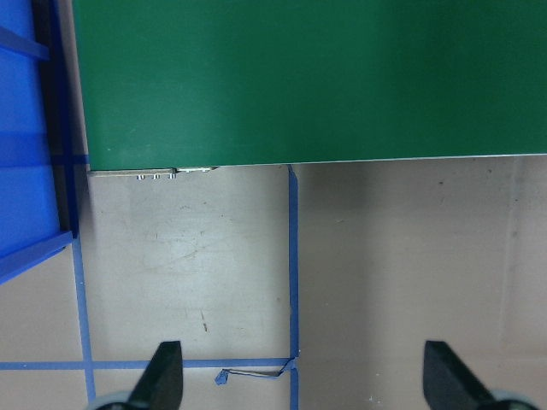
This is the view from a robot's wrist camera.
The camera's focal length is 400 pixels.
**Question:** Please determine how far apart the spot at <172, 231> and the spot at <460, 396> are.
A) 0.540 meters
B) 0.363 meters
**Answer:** B)

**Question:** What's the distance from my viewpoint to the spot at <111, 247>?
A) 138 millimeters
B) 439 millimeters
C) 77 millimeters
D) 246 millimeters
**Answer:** B)

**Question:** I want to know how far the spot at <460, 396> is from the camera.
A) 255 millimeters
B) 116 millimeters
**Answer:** B)

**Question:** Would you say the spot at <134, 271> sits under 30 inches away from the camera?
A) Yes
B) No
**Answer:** A)

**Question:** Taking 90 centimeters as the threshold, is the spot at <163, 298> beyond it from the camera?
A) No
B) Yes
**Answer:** A)

